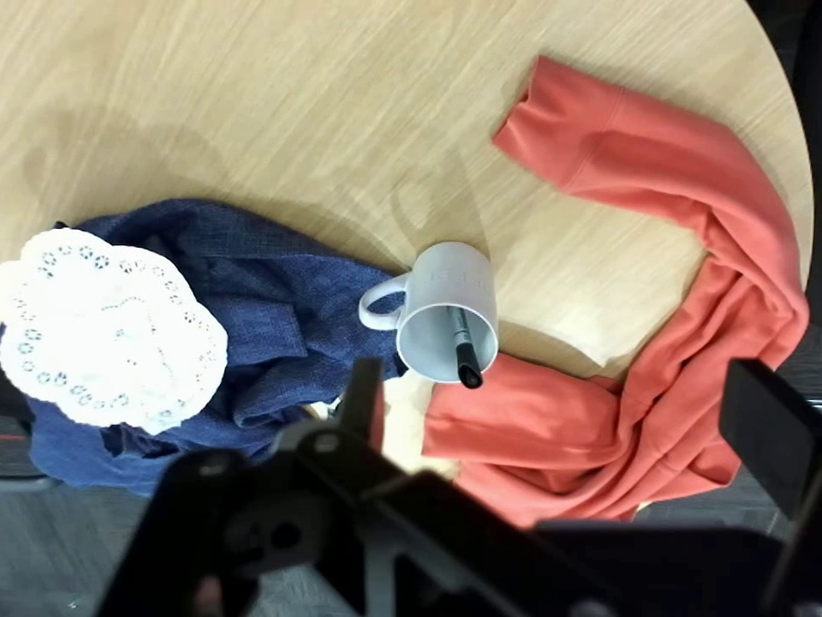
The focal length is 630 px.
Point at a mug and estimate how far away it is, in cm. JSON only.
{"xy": [451, 278], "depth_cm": 55.4}
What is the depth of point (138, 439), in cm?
69.8
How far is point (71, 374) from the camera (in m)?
0.639
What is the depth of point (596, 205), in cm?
60.4
